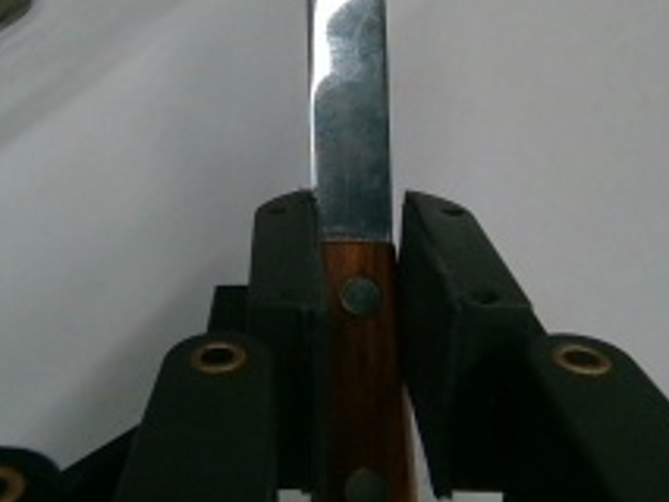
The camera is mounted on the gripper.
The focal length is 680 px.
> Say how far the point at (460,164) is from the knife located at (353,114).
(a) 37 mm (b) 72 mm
b
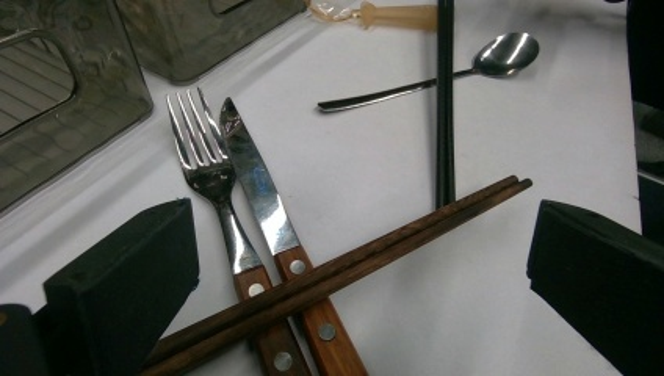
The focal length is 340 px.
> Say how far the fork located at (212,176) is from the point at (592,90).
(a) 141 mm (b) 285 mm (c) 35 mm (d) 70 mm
b
